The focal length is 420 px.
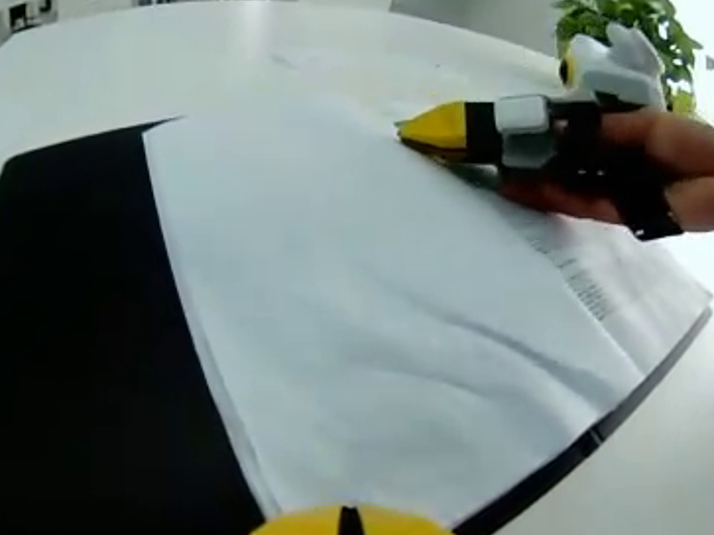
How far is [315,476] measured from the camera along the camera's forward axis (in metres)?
0.12

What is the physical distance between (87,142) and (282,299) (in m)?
0.21

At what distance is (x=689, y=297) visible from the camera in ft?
0.81

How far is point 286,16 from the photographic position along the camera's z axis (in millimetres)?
673

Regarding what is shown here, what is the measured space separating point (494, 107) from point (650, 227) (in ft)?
0.40

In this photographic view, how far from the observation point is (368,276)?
18.9 centimetres

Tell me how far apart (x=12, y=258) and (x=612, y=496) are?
30.5 centimetres

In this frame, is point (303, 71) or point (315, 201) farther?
point (303, 71)

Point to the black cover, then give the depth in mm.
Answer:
(89, 416), 116 mm

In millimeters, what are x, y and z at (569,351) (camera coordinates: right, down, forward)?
(103, 38, 179)

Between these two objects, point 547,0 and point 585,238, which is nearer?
point 585,238

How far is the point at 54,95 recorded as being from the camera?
30.4cm

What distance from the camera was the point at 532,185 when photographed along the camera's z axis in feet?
0.83

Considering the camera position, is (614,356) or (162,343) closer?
(162,343)

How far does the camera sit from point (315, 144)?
0.896ft

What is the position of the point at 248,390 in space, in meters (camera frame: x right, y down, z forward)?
(-0.038, 0.043, 0.137)

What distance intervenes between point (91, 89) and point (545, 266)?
16.35 inches

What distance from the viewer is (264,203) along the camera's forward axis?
0.22 meters
